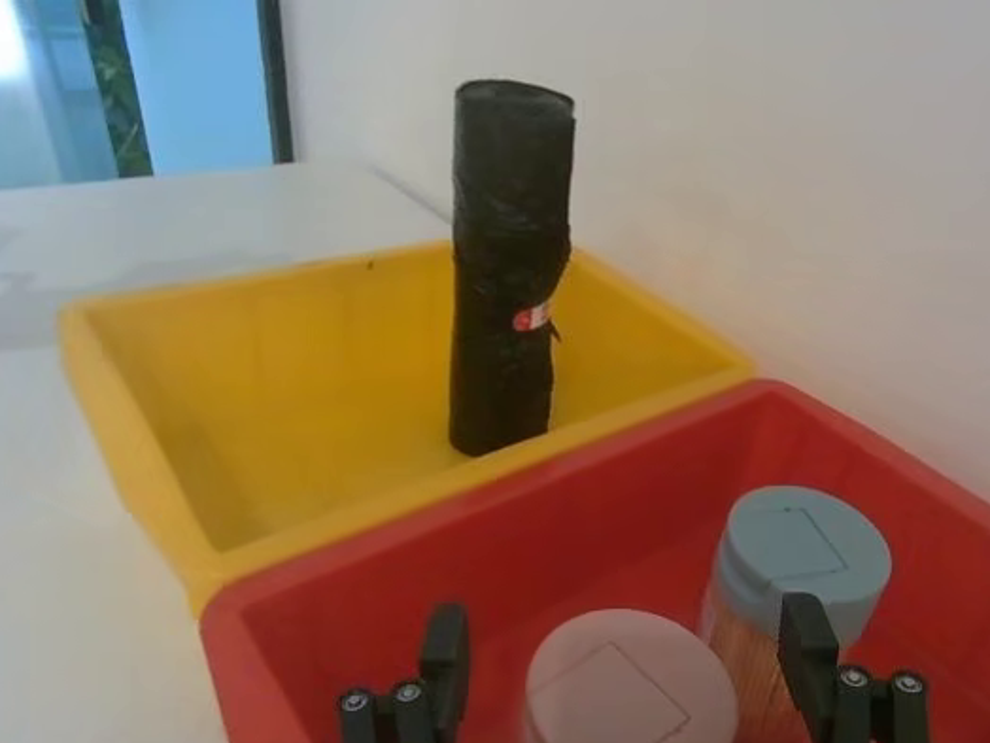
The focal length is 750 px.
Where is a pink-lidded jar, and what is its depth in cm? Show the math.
Position in the image: (607, 702)
Endpoints: (525, 697), (733, 687)
Span in pixels = sqrt((733 - 525)^2 + (697 - 687)^2) = 208 px
True span: about 4.9 cm
Distance from the camera = focal length * true span / span in pixels = 750 * 4.9 / 208 = 17.7 cm
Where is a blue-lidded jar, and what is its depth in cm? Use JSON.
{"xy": [802, 558], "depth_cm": 21.6}
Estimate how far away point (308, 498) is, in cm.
32.6
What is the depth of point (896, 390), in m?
0.35
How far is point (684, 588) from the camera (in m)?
0.31
